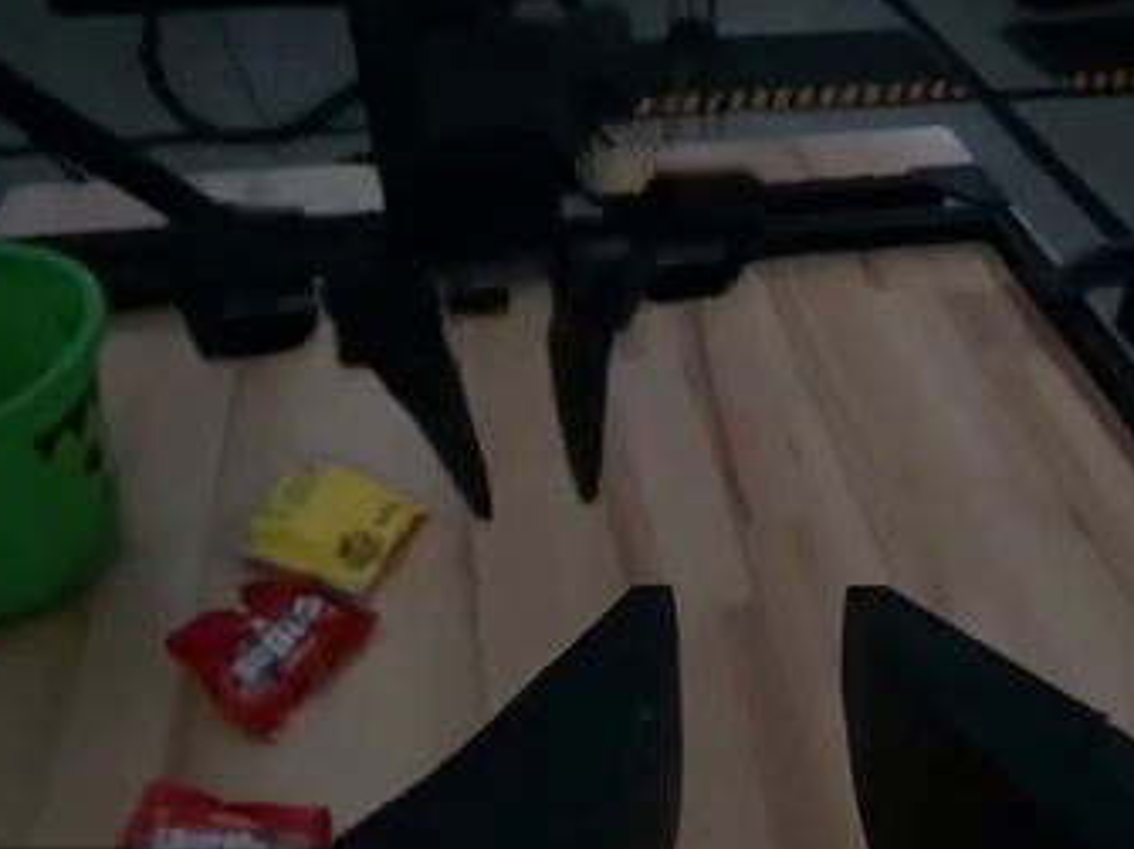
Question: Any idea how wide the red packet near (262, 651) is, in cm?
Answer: Somewhere near 6.6 cm.

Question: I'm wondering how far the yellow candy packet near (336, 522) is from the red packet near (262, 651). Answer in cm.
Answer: About 8.5 cm, straight-line.

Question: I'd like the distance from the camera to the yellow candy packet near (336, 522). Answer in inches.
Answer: Maybe 21.9 in.

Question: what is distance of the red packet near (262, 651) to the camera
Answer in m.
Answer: Its depth is about 0.491 m.

